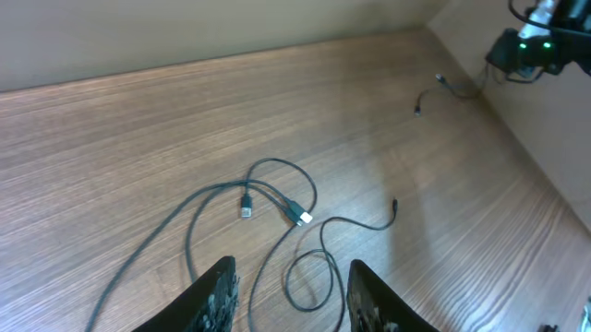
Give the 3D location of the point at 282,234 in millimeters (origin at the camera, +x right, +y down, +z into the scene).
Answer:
(-20, 99, 439)

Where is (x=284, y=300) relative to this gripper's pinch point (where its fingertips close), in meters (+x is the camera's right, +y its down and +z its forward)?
(-0.014, 0.145, 0.305)

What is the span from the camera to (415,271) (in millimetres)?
507

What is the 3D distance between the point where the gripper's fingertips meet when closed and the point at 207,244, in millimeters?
323

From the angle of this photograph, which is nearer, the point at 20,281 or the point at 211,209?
the point at 20,281

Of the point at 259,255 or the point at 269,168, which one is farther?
the point at 269,168

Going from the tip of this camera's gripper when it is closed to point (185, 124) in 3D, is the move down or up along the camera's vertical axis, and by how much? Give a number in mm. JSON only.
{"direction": "up", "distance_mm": 99}

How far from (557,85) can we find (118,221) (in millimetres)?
1007

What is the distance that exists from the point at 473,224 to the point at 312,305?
1.346 ft

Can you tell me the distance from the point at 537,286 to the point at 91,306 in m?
0.792

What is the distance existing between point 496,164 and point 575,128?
0.746 feet

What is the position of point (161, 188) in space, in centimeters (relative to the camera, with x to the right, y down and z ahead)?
(-17.9, 2.9, 39.7)

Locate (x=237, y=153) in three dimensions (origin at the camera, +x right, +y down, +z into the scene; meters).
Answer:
(-0.090, -0.021, 0.466)

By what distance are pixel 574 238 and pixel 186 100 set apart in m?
0.971

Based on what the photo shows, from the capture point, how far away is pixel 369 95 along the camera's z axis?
0.663 metres

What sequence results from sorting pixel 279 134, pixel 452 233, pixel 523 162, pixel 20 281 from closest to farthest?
pixel 20 281, pixel 279 134, pixel 452 233, pixel 523 162

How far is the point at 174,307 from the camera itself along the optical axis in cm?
6.2

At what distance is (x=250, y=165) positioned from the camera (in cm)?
46.6

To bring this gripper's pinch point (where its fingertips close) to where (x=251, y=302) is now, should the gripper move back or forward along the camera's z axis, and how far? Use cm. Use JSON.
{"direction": "forward", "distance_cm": 28.7}

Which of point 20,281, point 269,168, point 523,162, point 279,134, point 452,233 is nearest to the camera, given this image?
point 20,281

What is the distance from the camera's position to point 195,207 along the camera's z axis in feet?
1.326

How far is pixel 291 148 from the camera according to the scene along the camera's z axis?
51.2cm

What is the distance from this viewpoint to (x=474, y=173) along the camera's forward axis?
696 mm

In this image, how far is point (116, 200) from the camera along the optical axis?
0.369 meters

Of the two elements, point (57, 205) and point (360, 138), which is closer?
point (57, 205)

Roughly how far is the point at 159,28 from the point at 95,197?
24.8 cm

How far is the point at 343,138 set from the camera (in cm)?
57.2
